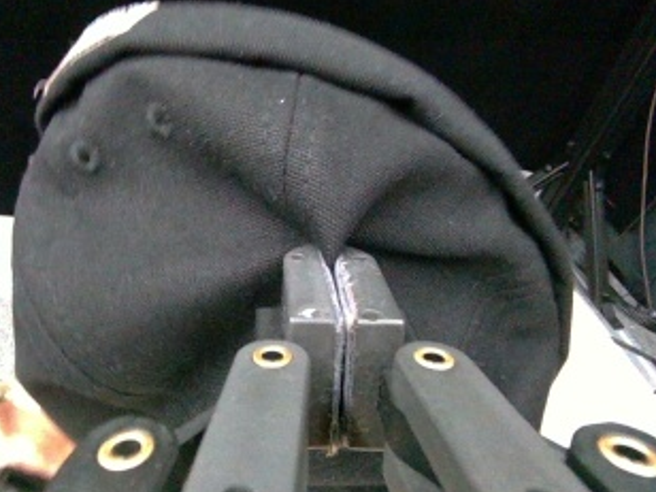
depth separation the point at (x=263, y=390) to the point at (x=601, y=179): 126 cm
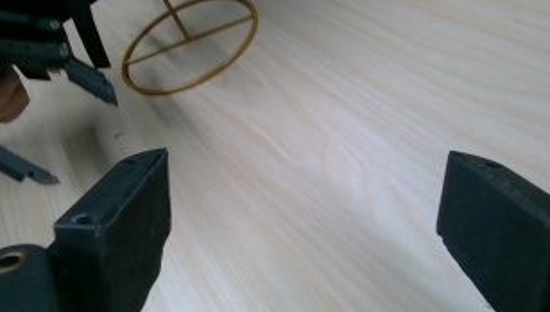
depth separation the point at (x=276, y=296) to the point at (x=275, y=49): 13 cm
